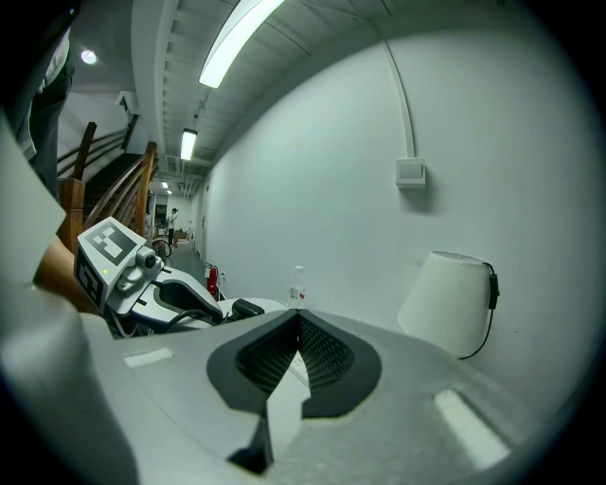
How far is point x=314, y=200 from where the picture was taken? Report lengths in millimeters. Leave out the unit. 639
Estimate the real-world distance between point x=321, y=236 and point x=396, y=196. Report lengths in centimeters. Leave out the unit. 32.9
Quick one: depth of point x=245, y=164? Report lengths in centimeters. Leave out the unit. 123.8
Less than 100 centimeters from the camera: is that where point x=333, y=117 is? Yes.
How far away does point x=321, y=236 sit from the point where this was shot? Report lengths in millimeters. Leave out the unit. 612
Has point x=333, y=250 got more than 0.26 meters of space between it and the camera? Yes.
